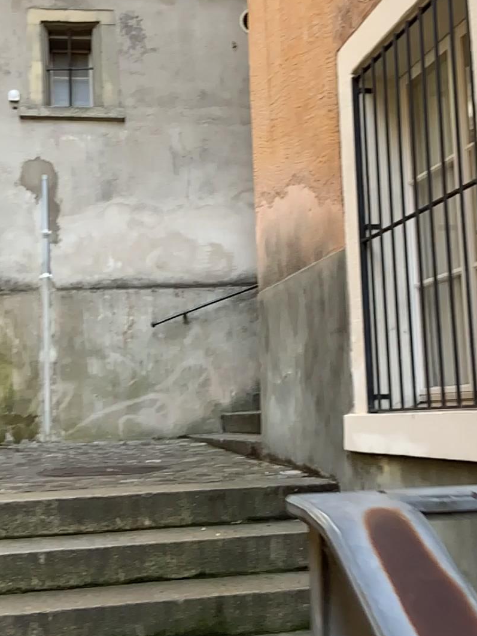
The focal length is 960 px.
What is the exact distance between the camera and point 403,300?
390 cm

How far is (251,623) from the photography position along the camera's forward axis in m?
3.44

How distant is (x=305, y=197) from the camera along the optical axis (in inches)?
185

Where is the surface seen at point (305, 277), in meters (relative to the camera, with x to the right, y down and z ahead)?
(0.32, -0.20, 4.64)

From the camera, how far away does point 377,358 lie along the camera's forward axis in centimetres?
389

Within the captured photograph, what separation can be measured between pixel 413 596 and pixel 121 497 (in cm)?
368

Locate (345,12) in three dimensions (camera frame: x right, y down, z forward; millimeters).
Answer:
(447, -1272, 3976)

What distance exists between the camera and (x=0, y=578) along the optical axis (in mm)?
3604

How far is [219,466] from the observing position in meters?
4.39

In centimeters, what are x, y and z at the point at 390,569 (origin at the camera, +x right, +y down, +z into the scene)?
(7, 12, 46)

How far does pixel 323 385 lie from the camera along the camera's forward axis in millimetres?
4305

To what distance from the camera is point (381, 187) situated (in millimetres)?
4072

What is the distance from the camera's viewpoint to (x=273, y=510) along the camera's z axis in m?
4.14
